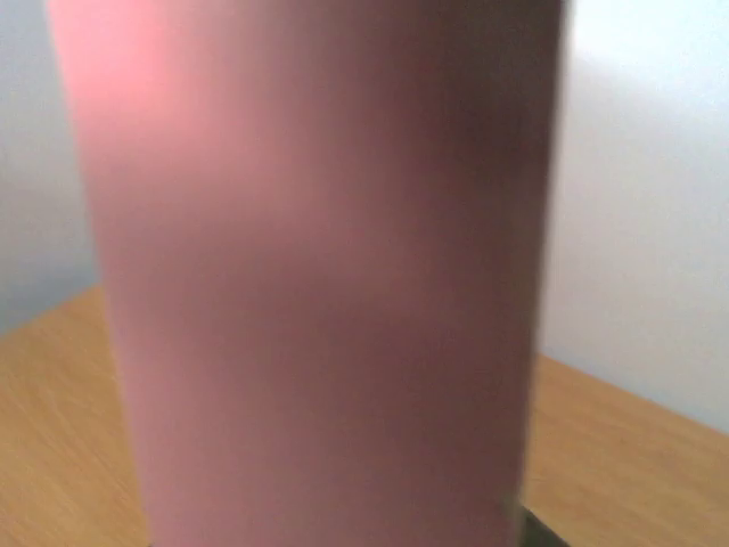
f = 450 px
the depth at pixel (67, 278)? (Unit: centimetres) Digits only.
61.4
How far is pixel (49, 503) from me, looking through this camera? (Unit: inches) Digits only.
14.6
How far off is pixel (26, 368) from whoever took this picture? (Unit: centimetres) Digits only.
47.9
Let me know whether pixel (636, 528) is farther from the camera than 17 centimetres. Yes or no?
Yes.
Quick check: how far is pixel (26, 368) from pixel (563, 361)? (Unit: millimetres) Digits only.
614
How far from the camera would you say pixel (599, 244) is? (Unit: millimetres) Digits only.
455
